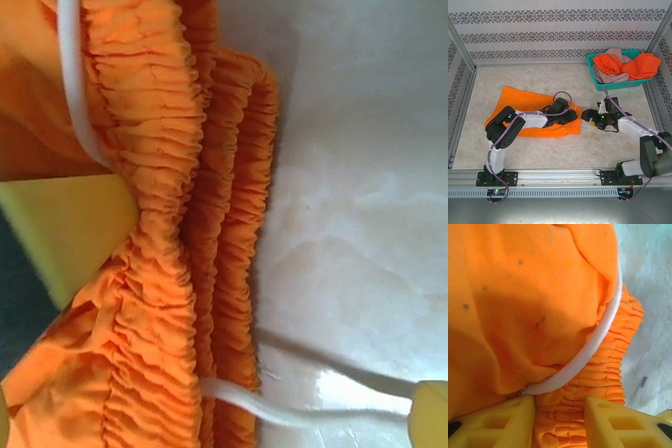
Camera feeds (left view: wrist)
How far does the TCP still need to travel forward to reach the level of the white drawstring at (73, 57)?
It's 6.9 centimetres.

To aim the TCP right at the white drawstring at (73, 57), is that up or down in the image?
That's a move up.

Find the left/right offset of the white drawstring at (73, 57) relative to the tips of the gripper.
I'd say 3.6 centimetres to the left.

